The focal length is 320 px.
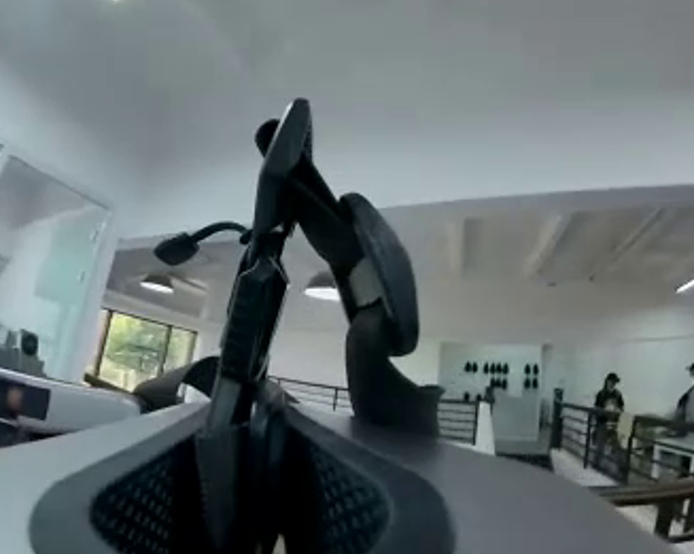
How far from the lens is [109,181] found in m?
2.09

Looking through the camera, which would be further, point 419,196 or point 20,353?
point 419,196

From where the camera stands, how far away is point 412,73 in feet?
5.95

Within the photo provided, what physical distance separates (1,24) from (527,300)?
7813mm

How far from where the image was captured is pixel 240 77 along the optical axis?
7.330 ft

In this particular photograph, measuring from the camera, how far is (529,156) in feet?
4.54

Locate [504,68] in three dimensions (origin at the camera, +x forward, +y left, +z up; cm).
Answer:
(160.9, -94.5, 111.9)

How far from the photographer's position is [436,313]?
595.3 cm

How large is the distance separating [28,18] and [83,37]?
525 millimetres

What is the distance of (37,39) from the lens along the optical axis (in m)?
1.37

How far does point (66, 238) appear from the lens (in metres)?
1.94

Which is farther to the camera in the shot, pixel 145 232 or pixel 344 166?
pixel 145 232

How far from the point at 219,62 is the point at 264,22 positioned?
499 millimetres

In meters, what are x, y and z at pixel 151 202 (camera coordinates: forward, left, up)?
(2.243, 1.572, 0.608)

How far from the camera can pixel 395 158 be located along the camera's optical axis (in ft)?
5.30

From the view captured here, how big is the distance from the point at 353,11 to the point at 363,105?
791mm

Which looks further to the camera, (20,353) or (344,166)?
(344,166)
